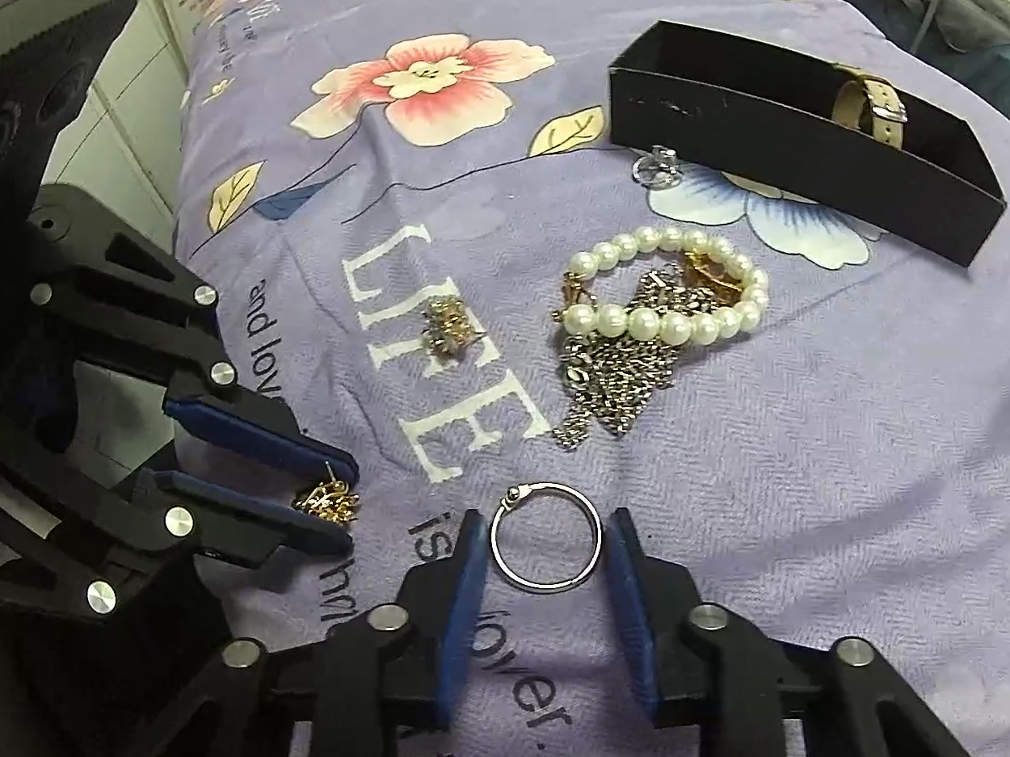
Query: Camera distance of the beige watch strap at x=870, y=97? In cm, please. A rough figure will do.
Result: Estimated at 15 centimeters.
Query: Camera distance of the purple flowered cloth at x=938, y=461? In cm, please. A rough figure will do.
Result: That's 12 centimeters.
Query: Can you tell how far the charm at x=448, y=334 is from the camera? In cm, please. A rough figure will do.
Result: Its depth is about 15 centimeters.
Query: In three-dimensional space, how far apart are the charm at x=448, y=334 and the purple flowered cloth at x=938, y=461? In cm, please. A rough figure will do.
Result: Around 16 centimeters, point to point.
